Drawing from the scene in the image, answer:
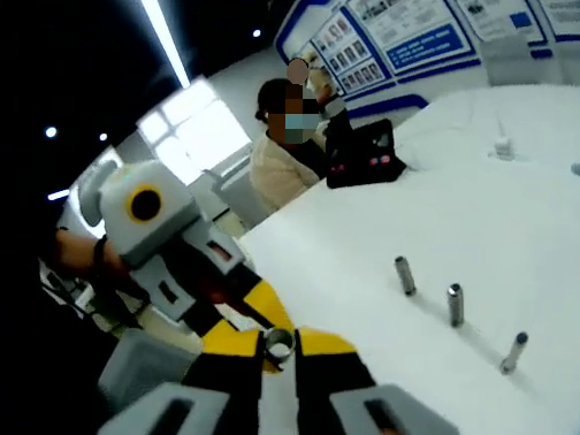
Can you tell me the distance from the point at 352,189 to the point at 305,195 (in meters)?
0.191

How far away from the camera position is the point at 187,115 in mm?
3899

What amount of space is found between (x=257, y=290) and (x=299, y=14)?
386.8 centimetres

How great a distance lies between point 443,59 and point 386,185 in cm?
211.5

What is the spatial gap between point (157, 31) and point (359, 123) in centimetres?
316.9

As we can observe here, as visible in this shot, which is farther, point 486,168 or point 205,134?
point 205,134

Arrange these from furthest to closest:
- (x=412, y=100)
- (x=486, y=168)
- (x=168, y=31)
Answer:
(x=412, y=100), (x=168, y=31), (x=486, y=168)

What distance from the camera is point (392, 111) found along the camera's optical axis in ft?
8.933

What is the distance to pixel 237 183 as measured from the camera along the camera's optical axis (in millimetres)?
1087

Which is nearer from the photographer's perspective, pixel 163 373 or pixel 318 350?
pixel 318 350

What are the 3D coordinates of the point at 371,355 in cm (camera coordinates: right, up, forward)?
(8.8, -14.7, 21.8)

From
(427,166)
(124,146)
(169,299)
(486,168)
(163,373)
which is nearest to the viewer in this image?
(169,299)

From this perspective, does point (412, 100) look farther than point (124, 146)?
No

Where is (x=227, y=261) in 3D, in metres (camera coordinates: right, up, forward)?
(-0.044, -0.032, 0.166)

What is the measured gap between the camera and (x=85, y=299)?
6.589ft

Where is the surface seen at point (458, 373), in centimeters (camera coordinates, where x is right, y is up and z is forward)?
(15.3, -13.9, 14.2)

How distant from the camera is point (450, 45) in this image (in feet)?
4.437

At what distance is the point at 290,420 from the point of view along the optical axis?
0.189 m

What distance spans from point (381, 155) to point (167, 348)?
1.818 feet

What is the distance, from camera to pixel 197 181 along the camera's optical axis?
13.861 feet

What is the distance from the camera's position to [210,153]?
4187 millimetres

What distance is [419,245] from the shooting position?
1.016 feet

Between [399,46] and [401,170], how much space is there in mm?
2315
